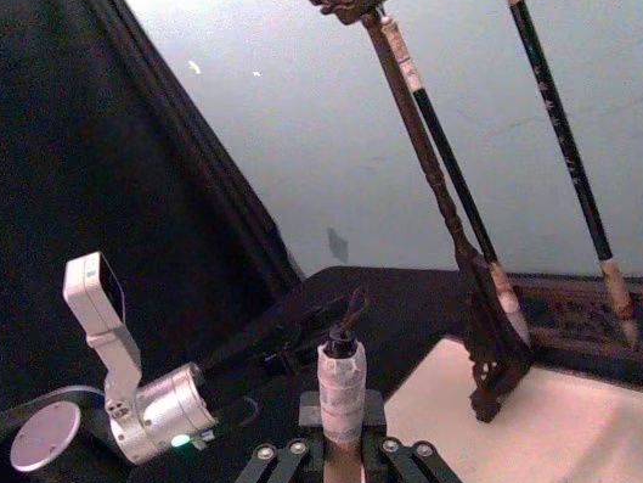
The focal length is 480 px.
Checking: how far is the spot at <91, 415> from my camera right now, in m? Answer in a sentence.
In this image, the depth of the spot at <91, 415> is roughly 0.377m.

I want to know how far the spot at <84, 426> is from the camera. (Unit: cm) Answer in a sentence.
The depth of the spot at <84, 426> is 36.4cm.

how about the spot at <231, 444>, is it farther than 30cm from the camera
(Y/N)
Y.

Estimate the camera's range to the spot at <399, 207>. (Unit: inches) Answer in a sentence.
The spot at <399, 207> has a depth from the camera of 27.3in.

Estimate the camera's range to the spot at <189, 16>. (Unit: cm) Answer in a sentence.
The distance from the camera to the spot at <189, 16> is 81.2cm.

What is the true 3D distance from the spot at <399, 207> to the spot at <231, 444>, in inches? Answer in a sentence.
The direct distance between the spot at <399, 207> and the spot at <231, 444> works out to 15.2in.

